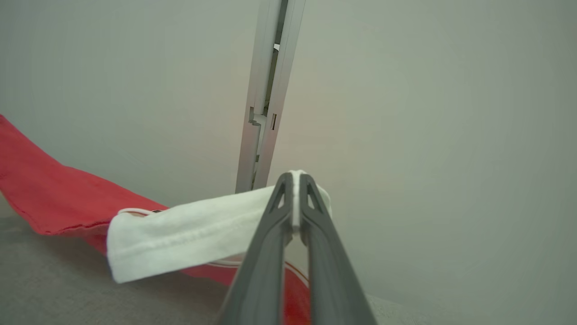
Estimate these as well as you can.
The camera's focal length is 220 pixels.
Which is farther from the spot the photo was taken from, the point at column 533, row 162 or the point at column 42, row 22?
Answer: the point at column 42, row 22
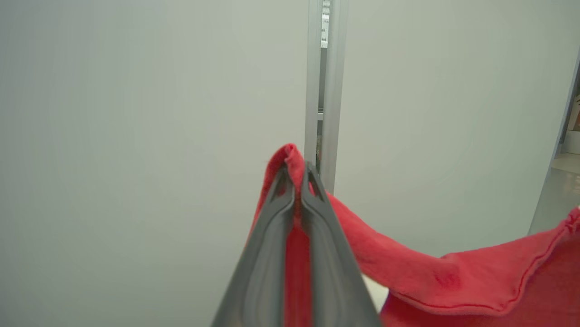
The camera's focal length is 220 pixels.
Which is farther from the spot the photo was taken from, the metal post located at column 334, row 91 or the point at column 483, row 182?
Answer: the point at column 483, row 182
